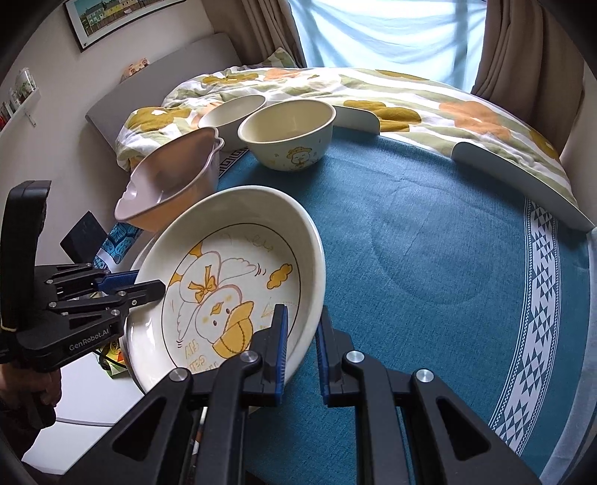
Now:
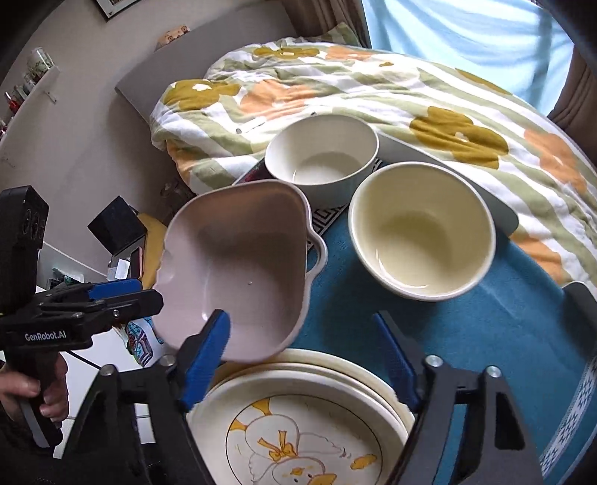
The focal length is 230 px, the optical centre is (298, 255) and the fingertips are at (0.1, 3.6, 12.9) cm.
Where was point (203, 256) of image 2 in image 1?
[158, 190]
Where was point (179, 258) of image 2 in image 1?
[141, 188]
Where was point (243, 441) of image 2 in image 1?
[177, 293]
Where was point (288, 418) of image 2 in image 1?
[214, 252]
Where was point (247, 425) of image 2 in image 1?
[183, 275]
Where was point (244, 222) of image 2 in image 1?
[185, 163]
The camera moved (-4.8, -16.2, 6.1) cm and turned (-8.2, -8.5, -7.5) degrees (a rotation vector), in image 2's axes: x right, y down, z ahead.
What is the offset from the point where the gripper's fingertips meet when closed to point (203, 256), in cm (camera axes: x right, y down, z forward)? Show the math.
Match in image 1: (158, 190)
Lens distortion: too large to triangulate
Depth: about 23.5 cm
Right of the camera: about -10.3 cm
Down from the camera: about 0.2 cm
From the fingertips = (right, down, depth) - fingertips = (-10.3, 0.2, 23.5) - (0.1, 3.6, 12.9) = (-10.4, -3.4, 10.6) cm
Between the fingers? no
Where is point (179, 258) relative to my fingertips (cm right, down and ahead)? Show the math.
Match in image 1: (141, 188)
Lens distortion: too large to triangulate
Depth: about 21.1 cm
Right of the camera: about -12.1 cm
Down from the camera: about 0.4 cm
From the fingertips = (right, down, depth) - fingertips = (-12.1, 0.4, 21.1) - (0.1, 3.6, 12.9) = (-12.2, -3.2, 8.2) cm
Between the fingers? no
